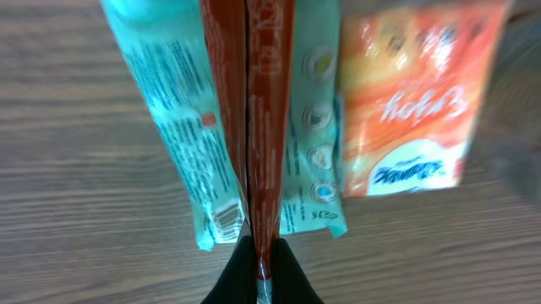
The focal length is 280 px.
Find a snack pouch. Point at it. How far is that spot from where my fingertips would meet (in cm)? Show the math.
Where the fingertips would meet: pixel (267, 251), depth ≈ 9.5 cm
Snack pouch: pixel (418, 49), depth ≈ 8.9 cm
Ahead = object depth − fingertip depth = 8.9 − 9.5 = -0.6 cm
Right of the fingertips ≈ 4.9 cm
Down from the fingertips ≈ -6.8 cm
Total distance = √(ahead² + right² + down²) = √((-0.6)² + 4.9² + (-6.8)²) = 8.4 cm
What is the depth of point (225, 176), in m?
0.117
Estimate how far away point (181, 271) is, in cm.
17.7
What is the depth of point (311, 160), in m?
0.110
